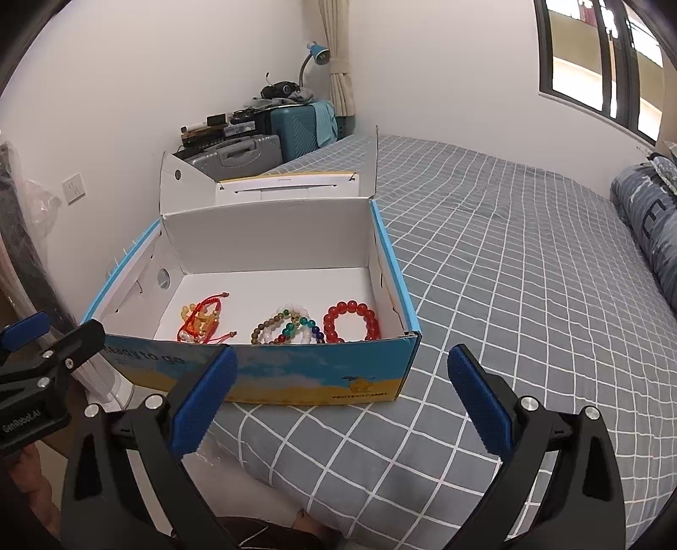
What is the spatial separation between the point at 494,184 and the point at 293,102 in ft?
3.156

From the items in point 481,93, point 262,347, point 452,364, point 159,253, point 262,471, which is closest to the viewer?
point 452,364

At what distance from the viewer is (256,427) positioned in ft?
0.719

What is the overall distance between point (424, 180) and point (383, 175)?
14.5cm

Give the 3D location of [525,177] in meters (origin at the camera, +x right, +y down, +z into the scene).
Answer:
(0.746, -0.407, 0.840)

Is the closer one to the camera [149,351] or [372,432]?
[149,351]

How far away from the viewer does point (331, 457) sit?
195 mm

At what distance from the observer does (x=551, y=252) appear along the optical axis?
1.574ft

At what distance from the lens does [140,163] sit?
0.722 m

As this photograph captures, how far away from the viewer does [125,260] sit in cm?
24.7

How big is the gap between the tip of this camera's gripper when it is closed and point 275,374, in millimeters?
97

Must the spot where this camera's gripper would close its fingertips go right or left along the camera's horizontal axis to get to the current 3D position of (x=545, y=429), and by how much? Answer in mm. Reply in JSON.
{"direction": "right", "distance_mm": 56}

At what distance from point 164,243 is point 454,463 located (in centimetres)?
47.7

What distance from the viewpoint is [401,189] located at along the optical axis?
0.752 m

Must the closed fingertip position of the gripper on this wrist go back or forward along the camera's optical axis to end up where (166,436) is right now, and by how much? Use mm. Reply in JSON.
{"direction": "back", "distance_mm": 79}

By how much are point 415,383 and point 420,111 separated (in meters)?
1.272

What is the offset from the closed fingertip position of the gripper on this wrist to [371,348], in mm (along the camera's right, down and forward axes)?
(17, 14, 46)

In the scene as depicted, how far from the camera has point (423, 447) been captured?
0.195 m

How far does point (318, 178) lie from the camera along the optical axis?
0.561 m

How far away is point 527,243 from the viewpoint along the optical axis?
1.667ft

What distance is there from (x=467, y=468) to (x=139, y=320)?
0.422 m

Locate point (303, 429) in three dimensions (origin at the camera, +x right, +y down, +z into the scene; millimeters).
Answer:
(-40, 147, 217)

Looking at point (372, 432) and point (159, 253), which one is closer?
point (372, 432)

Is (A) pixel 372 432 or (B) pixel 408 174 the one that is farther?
(B) pixel 408 174

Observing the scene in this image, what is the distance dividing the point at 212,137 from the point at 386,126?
87.2 centimetres

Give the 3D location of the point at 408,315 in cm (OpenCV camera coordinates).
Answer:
(4.7, 2.9, 18.7)

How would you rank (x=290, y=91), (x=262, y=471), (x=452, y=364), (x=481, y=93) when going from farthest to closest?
1. (x=290, y=91)
2. (x=481, y=93)
3. (x=262, y=471)
4. (x=452, y=364)
